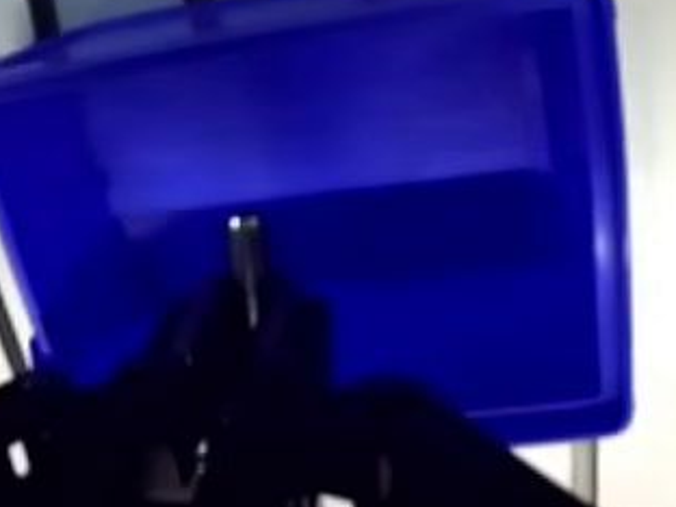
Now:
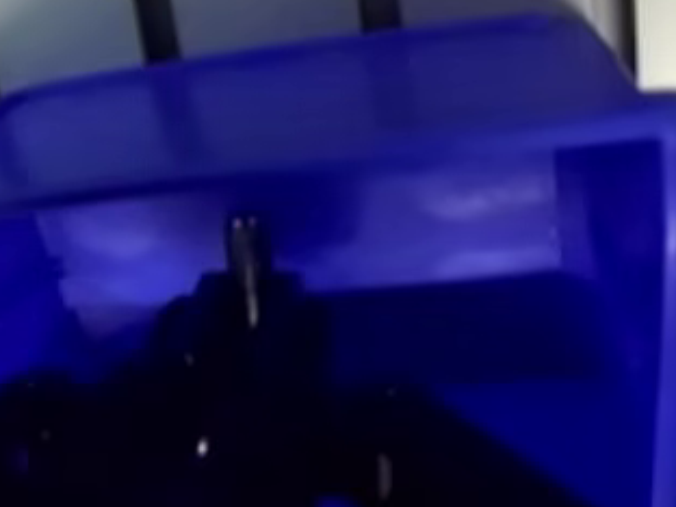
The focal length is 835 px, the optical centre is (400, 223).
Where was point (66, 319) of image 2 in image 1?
[110, 225]
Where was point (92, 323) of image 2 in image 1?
[131, 232]
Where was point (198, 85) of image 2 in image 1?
[227, 17]
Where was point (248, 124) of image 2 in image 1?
[272, 16]
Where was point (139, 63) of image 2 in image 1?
[180, 2]
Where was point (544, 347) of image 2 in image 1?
[516, 236]
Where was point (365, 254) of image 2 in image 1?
[364, 157]
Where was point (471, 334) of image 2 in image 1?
[453, 226]
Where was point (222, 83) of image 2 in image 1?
[250, 4]
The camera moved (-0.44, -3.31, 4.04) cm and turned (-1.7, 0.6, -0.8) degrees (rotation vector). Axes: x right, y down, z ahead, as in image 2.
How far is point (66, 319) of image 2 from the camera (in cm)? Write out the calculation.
Same point in image 1: (110, 225)
Lens distortion: too large to triangulate
Depth by eye: about 20.5 cm
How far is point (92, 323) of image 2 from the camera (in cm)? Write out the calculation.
Same point in image 1: (131, 232)
Lens distortion: too large to triangulate
Depth by eye: about 20.7 cm
